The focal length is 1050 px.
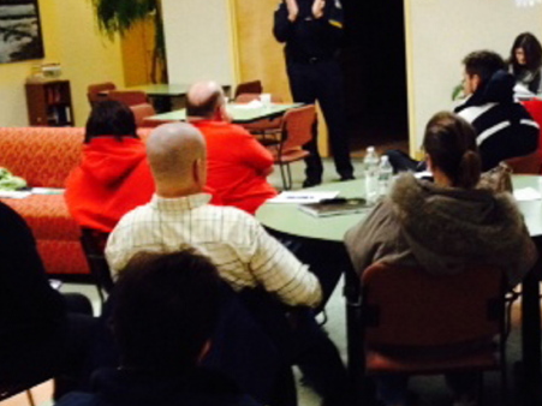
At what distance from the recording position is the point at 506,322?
3461 millimetres

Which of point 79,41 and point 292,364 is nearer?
point 292,364

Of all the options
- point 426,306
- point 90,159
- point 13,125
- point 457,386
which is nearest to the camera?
point 426,306

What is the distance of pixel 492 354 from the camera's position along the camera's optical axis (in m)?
3.43

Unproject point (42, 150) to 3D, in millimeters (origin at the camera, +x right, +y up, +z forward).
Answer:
(-1536, 354, 7319)

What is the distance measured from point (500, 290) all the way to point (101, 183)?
87.8 inches

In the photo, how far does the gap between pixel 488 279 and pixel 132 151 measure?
2140 millimetres

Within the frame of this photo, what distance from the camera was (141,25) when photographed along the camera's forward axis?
1385 cm

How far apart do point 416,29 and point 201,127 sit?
518 cm

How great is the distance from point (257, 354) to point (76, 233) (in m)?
3.39

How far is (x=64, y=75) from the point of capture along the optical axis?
12.8 m

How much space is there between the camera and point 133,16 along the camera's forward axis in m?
12.4

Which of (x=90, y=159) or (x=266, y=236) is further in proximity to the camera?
(x=90, y=159)

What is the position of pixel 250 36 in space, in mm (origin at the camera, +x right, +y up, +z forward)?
(-200, 1693, 10753)

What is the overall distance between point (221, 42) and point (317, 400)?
6.88 meters

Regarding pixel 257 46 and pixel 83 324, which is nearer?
pixel 83 324

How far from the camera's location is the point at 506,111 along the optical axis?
5202mm

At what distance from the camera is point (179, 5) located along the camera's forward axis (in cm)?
1090

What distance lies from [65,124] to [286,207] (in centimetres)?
840

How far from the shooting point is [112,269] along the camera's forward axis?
11.9 ft

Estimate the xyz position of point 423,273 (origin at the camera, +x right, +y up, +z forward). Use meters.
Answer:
(0.49, -0.22, 3.31)

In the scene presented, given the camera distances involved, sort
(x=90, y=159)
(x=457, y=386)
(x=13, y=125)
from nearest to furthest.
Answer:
(x=457, y=386) → (x=90, y=159) → (x=13, y=125)

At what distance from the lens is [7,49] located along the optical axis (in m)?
11.9
